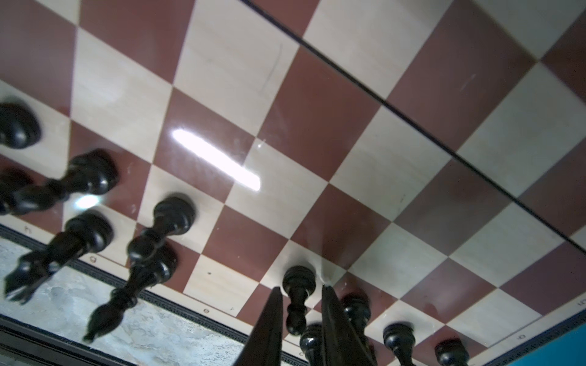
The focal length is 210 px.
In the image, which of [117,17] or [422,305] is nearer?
[117,17]

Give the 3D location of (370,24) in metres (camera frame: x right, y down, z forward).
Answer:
(0.020, -0.042, 0.059)

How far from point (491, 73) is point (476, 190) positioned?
37 mm

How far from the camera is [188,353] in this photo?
6.40 inches

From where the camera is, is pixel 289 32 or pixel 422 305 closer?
pixel 289 32

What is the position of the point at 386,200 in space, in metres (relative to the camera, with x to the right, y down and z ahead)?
(0.033, 0.007, 0.080)

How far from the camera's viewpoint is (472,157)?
7.2 cm

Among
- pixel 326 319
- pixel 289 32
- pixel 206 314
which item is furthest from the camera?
pixel 206 314

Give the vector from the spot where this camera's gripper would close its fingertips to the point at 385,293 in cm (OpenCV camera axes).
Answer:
(4.2, 0.1, 0.6)

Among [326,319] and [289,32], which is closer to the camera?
[289,32]

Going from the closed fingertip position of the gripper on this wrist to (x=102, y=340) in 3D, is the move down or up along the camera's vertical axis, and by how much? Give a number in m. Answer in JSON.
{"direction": "down", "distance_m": 0.069}

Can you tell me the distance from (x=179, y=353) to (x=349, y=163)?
19.8 centimetres

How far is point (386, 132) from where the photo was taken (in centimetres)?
7.0

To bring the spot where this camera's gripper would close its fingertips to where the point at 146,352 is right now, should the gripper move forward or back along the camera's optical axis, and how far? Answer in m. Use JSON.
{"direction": "forward", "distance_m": 0.072}

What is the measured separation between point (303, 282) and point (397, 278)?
1.71 inches

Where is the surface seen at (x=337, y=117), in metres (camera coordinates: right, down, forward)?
(0.012, -0.020, 0.069)

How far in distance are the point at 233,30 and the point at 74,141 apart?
0.245 ft

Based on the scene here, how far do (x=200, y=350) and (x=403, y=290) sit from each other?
0.16 meters

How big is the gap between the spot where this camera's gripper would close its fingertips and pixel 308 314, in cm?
2.3

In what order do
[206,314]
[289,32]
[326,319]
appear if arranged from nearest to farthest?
[289,32], [326,319], [206,314]

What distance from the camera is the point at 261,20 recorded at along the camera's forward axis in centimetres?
6.0

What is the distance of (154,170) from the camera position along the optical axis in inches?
3.21

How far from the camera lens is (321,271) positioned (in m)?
0.10

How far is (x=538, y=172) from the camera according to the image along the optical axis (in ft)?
0.24

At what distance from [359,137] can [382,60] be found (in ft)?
0.07

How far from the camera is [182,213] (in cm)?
8.4

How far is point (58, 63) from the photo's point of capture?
68 mm
